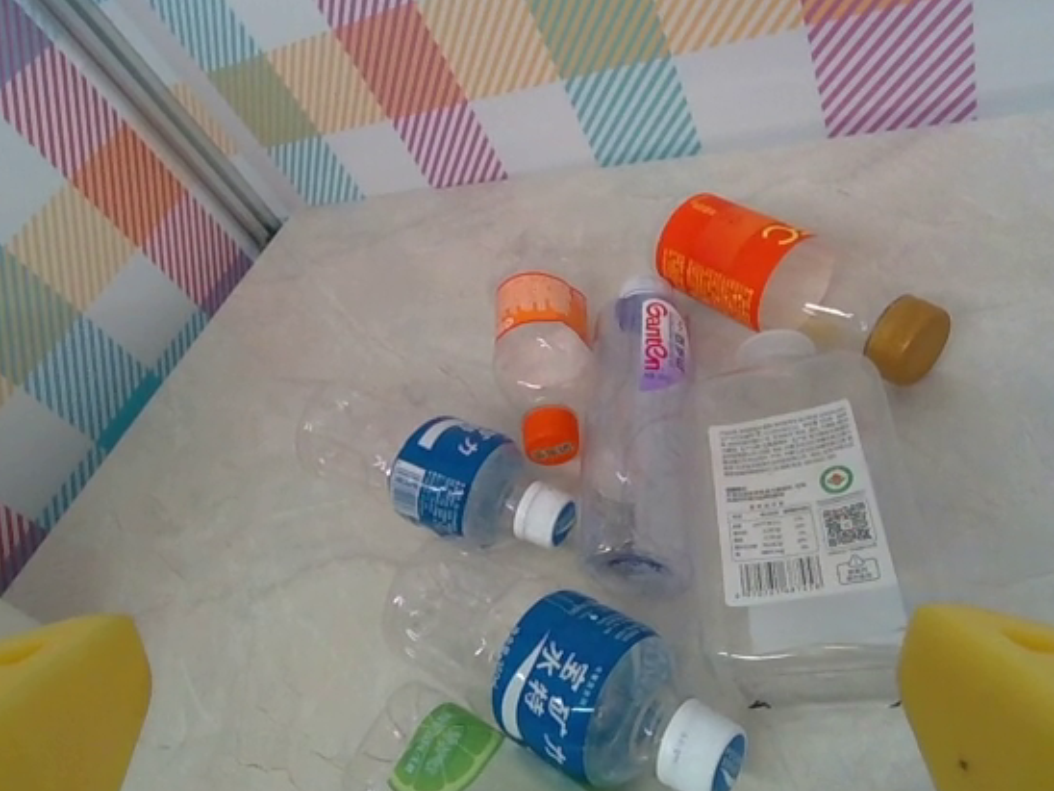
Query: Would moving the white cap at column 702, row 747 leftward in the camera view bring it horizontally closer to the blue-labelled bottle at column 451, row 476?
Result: yes
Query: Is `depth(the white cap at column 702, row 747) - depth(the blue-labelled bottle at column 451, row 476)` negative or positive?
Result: negative
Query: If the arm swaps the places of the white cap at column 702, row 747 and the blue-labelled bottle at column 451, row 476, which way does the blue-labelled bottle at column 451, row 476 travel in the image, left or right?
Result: right
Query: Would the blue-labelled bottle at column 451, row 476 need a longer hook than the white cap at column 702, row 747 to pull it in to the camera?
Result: yes
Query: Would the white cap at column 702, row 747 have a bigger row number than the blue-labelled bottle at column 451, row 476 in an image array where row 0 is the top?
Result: yes
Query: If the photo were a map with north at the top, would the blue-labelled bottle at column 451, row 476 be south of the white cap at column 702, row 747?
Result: no
